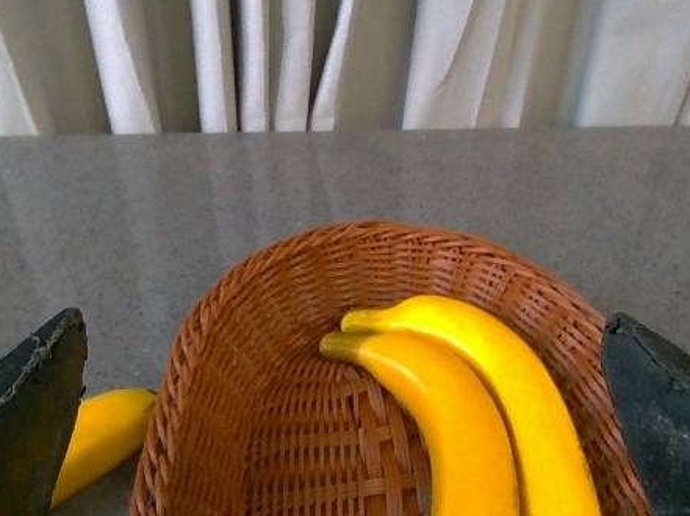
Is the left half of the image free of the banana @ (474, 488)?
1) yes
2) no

1

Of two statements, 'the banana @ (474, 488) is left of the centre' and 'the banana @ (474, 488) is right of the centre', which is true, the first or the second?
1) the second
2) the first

1

